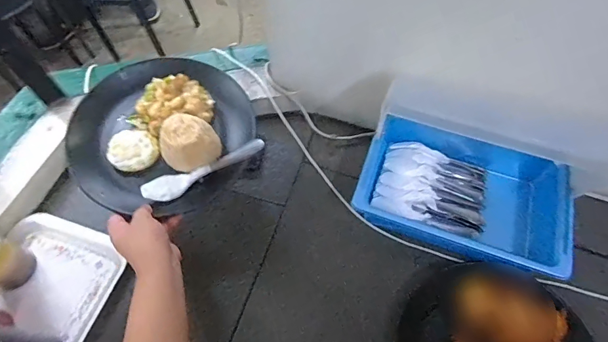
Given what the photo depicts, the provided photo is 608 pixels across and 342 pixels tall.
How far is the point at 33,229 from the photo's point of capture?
2.092ft

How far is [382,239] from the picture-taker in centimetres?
60.9

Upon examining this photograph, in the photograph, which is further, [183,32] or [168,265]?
[183,32]

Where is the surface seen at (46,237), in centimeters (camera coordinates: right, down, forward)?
(-42.6, 10.9, 63.5)

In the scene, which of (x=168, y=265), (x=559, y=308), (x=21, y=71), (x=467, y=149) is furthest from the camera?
(x=21, y=71)

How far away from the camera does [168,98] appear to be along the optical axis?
0.616m

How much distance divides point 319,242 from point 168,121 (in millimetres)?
302

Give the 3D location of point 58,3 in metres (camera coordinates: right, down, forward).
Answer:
(-1.426, -0.971, 2.188)

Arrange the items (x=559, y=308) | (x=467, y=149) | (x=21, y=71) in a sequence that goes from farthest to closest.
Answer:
(x=21, y=71)
(x=467, y=149)
(x=559, y=308)

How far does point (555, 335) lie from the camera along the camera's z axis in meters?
0.519

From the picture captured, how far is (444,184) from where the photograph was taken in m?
0.641

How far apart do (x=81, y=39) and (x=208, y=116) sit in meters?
2.174

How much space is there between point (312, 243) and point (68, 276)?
1.265 ft

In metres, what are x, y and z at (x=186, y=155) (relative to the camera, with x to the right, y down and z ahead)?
(-0.171, -0.023, 0.552)

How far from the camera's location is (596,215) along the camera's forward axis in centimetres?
65.5

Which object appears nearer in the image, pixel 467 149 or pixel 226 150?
pixel 226 150

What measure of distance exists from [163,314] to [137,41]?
7.067 ft

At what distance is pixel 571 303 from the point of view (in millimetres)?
543

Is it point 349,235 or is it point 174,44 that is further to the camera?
point 174,44

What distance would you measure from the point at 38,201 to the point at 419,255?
64.7 centimetres

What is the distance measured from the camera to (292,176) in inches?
26.49

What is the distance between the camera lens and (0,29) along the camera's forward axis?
2.102 m

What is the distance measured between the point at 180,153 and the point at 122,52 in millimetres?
1963
